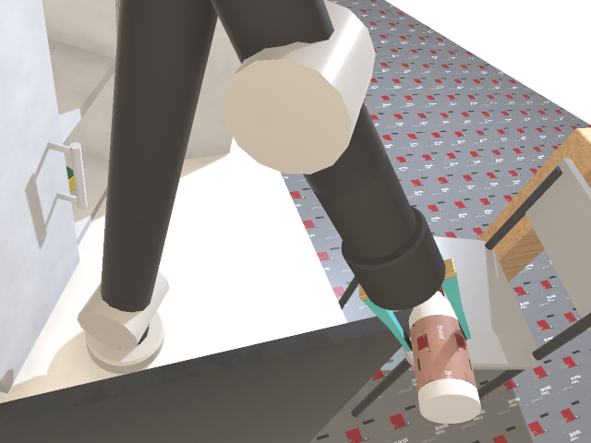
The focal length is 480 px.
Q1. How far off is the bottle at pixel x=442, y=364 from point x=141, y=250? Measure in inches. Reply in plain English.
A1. Point x=141, y=250 and the bottle at pixel x=442, y=364 are 12 in apart.

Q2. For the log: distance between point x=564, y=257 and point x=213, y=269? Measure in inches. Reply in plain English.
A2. The vector from point x=564, y=257 to point x=213, y=269 has a length of 39 in.

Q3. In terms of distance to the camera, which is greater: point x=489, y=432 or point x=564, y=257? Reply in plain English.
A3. Looking at point x=489, y=432 and point x=564, y=257, the one further back is point x=489, y=432.

